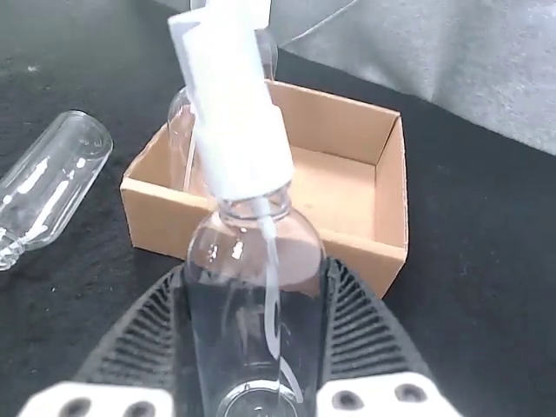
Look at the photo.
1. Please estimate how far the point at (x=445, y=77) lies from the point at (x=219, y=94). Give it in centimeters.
40.1cm.
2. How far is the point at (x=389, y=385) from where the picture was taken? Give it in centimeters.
8.0cm.
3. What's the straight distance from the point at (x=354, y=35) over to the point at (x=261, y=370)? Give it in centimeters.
40.5cm.
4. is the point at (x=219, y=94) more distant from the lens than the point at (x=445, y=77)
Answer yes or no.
No.
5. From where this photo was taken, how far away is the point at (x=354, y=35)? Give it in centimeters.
42.9cm.
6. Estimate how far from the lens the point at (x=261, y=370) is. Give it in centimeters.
10.7cm.
